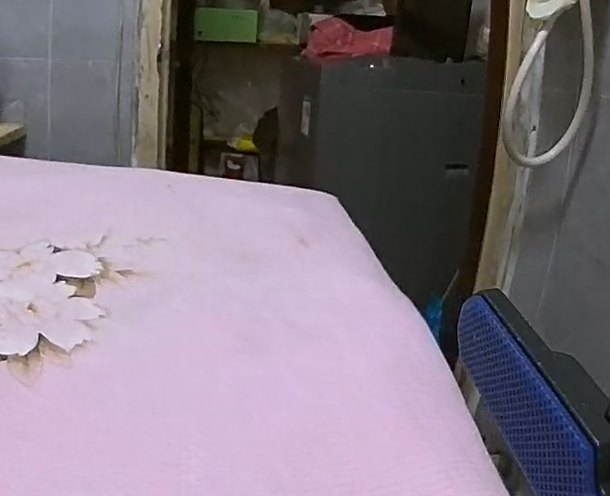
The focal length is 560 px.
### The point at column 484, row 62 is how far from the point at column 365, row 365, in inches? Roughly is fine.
50

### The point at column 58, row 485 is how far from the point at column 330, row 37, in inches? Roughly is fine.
76

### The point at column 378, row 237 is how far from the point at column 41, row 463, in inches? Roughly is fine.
51

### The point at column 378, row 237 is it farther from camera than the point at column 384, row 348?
Yes.

